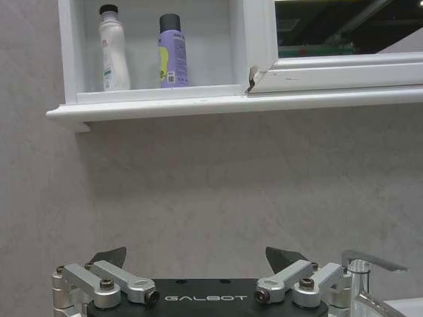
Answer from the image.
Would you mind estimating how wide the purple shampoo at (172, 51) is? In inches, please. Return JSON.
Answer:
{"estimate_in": 1.7}
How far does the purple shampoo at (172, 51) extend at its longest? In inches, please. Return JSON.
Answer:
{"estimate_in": 4.7}
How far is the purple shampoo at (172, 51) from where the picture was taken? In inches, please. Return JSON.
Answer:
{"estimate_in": 18.3}
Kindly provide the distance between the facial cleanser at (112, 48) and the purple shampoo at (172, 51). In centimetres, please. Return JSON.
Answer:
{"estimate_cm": 9.7}
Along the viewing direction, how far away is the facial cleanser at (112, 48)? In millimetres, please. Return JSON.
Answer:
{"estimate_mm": 477}
